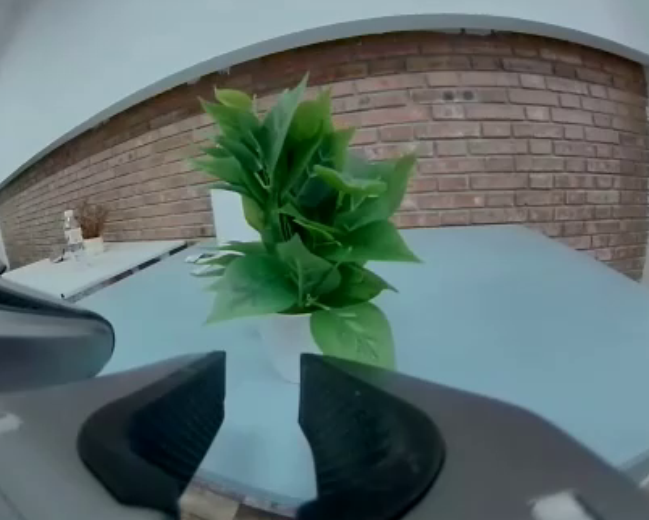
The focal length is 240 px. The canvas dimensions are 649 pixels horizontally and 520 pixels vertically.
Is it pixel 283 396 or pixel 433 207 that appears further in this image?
pixel 433 207

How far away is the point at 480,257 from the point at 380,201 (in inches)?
17.69

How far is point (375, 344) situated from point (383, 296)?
0.237 m

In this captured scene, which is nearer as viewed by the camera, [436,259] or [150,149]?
[436,259]

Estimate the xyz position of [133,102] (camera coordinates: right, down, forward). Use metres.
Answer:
(-0.782, -0.678, 0.702)

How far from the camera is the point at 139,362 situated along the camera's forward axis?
0.241 metres

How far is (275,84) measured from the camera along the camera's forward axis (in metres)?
0.721

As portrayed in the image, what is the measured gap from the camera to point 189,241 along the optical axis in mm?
958

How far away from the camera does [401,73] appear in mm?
678

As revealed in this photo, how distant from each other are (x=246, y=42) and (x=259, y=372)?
0.881m

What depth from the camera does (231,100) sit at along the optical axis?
0.617 ft

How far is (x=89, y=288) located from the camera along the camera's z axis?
496 millimetres

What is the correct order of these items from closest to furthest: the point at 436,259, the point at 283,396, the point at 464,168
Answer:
the point at 283,396 → the point at 436,259 → the point at 464,168

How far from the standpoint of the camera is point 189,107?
76.4 centimetres

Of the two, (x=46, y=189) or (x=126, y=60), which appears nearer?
(x=126, y=60)

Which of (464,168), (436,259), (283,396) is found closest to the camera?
(283,396)

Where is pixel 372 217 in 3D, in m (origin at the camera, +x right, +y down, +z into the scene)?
(0.039, -0.034, 0.200)

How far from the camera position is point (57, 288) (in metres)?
0.442

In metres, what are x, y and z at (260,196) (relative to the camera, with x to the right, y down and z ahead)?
(-0.053, -0.055, 0.198)

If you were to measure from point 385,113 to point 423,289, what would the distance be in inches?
23.77

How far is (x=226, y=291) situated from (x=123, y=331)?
284 mm

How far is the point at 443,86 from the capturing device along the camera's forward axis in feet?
2.225

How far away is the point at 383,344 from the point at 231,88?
3.166ft
